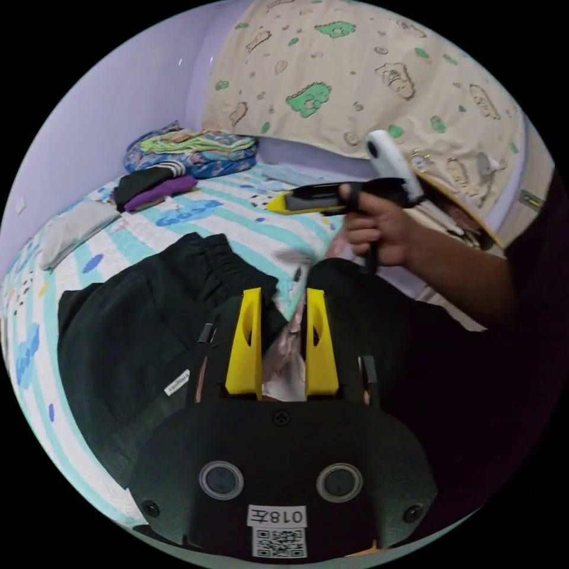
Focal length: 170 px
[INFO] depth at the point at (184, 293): 0.254 metres
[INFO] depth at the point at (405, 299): 0.270 metres
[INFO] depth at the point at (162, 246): 0.343 metres
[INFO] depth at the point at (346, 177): 0.913 metres
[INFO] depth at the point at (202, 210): 0.508 metres
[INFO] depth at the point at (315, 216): 0.601 metres
